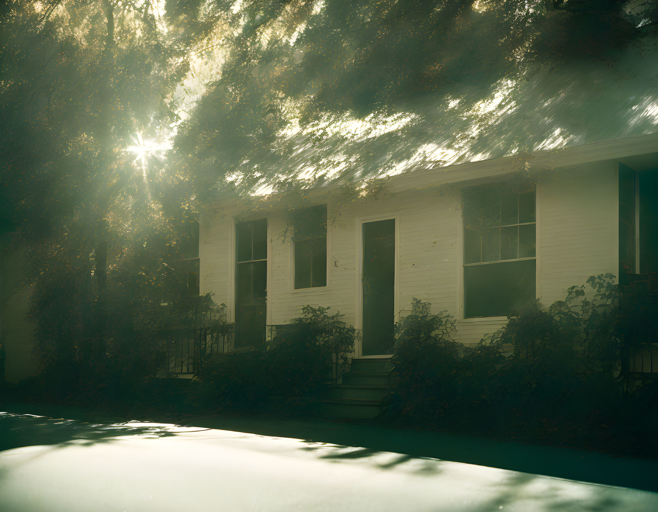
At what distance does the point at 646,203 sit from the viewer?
8.19 metres

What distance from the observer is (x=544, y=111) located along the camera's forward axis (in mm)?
9125

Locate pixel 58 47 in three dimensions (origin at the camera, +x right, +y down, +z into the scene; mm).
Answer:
(-5328, -4093, 11859)

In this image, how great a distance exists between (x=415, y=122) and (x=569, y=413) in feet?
21.1

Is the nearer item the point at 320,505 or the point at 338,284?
the point at 320,505

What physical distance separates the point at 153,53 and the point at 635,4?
30.5 feet

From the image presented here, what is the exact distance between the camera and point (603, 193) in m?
7.83

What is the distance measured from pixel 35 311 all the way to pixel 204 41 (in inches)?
317

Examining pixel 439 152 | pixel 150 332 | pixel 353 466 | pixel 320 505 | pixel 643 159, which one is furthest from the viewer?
pixel 150 332

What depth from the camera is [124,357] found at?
10.9 metres

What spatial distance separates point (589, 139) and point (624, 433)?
11.6 feet

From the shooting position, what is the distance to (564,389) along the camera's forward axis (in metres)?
6.78

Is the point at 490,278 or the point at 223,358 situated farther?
the point at 223,358

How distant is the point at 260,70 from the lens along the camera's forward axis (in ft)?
51.9

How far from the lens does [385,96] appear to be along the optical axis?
12.7 meters

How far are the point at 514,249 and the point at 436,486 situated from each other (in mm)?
5719

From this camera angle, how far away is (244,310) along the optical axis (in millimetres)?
12203

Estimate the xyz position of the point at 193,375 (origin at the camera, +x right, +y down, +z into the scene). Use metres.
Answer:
(-2.43, 2.15, 10.82)

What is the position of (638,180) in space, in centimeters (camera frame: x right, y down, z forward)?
(423, -103, 823)

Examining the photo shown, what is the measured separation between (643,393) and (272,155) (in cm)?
901

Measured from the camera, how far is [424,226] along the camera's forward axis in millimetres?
9523

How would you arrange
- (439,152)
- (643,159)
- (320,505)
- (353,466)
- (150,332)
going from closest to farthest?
(320,505), (353,466), (643,159), (439,152), (150,332)

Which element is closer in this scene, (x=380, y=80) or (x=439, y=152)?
(x=439, y=152)
